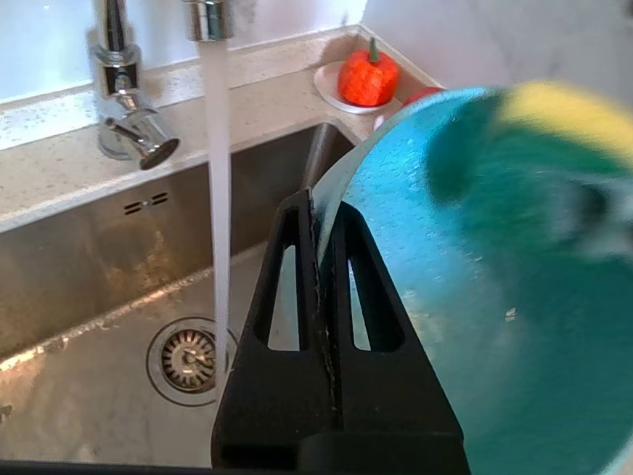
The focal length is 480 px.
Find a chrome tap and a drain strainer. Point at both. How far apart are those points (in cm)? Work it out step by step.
Chrome tap: at (136, 134), depth ≈ 38.3 cm
Drain strainer: at (181, 349), depth ≈ 59.4 cm
Offset across the image ≈ 22.6 cm
Depth offset = 59.4 − 38.3 = 21.1 cm
Straight-line distance = √(offset across the image² + depth offset²) = √(22.6² + 21.1²) = 30.9 cm
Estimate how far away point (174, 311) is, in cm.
62.2
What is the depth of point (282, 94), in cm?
57.7
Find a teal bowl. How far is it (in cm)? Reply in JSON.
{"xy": [539, 322], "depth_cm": 15.3}
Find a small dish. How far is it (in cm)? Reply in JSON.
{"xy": [327, 73], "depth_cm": 59.6}
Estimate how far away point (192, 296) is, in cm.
63.7
